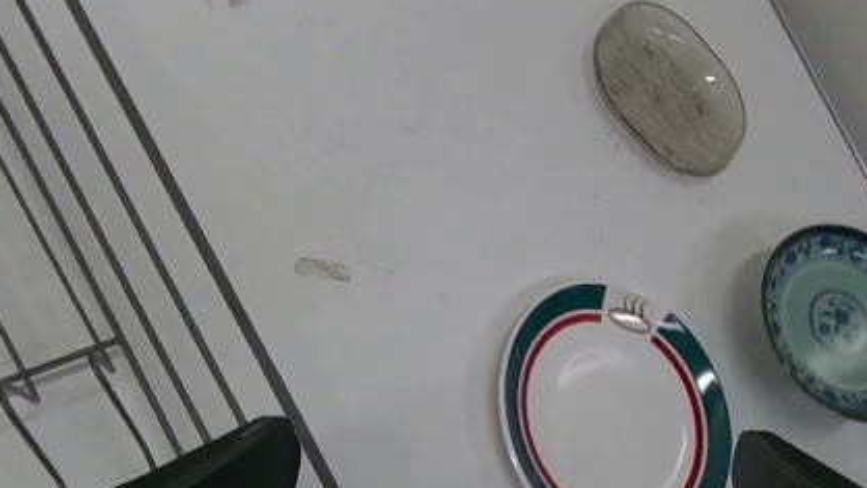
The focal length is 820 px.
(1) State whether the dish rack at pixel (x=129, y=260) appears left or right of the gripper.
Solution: left
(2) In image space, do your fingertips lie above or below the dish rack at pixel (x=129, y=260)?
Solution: below
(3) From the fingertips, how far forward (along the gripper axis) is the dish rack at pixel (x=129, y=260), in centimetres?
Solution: 19.8 cm
